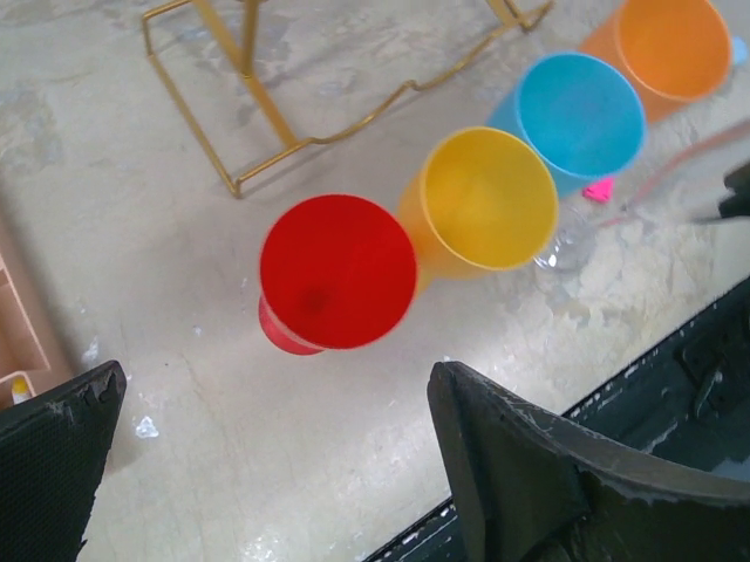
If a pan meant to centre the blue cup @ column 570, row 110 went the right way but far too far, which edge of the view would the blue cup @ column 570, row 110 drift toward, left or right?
left

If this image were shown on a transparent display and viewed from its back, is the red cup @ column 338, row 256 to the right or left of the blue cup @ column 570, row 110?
right

